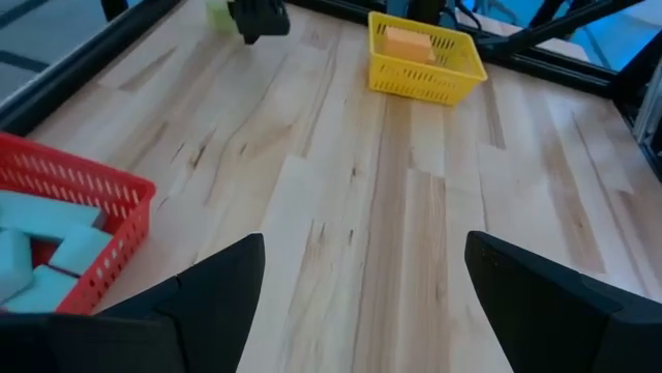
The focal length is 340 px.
Operator: Would the right arm have the shorter reach to the yellow bin @ (440, 82), if arms stood at the photo's left and right edges?
Robot: yes
Operator: If the image were mistakenly rotated a full 360 degrees, which side of centre would the yellow bin @ (440, 82) land on, left or right?
Robot: right
